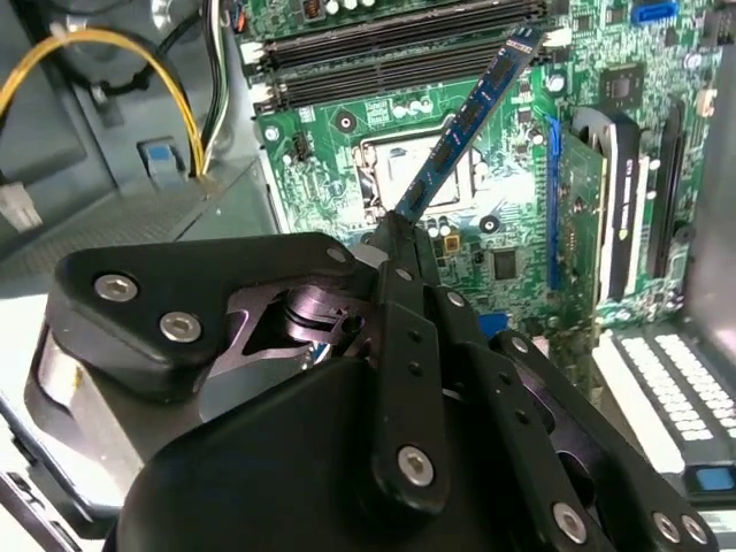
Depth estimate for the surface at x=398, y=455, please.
63 mm
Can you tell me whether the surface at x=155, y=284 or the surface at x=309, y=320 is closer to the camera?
the surface at x=155, y=284
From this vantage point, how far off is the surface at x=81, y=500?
208 mm
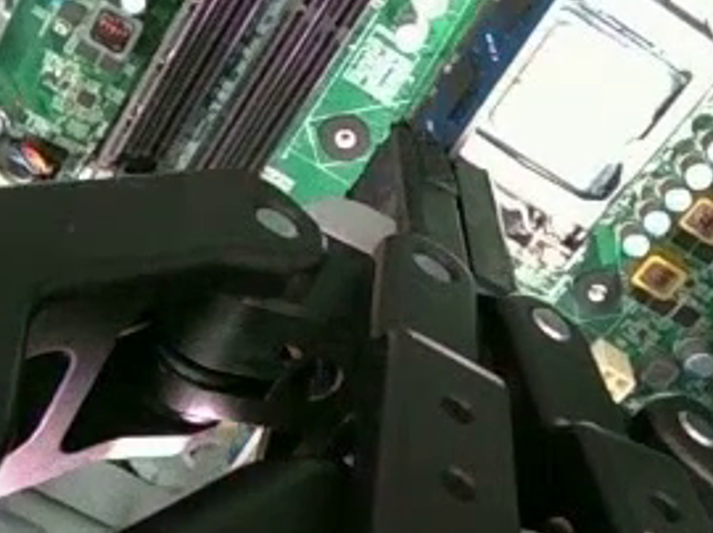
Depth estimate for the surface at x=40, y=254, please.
90 mm
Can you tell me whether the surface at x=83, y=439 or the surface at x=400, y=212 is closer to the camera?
the surface at x=83, y=439
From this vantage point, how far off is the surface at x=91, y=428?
103 mm
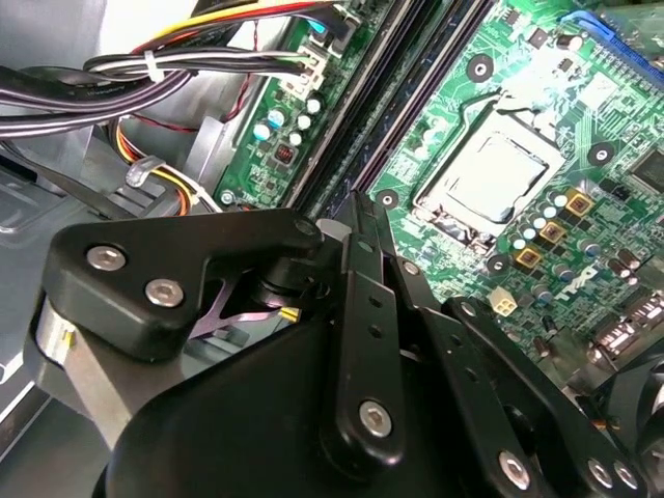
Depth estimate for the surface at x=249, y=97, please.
205 mm
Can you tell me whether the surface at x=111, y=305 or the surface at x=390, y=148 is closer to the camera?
the surface at x=111, y=305
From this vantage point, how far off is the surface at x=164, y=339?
69 mm
